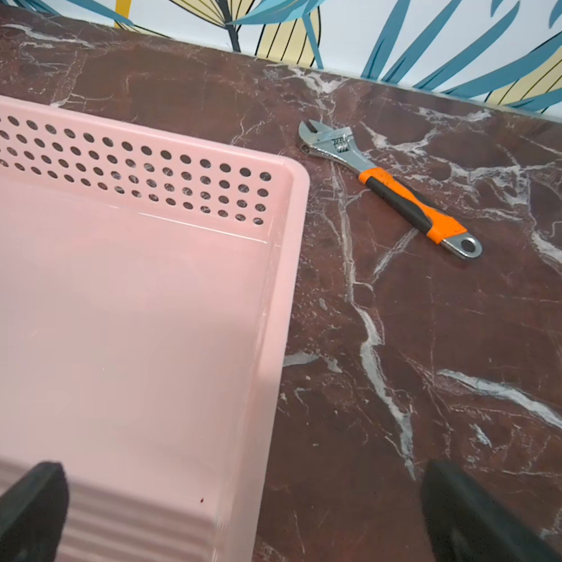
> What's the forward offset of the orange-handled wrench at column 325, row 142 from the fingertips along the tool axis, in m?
around 0.327 metres
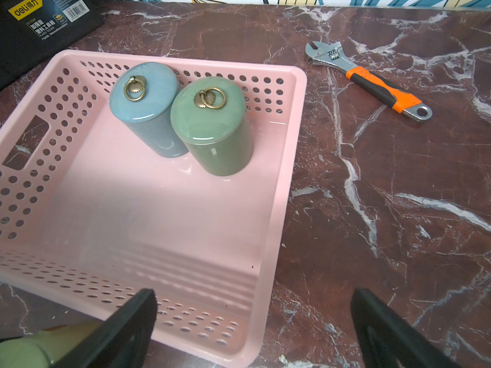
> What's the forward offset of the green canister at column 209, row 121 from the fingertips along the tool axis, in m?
around 0.141 metres
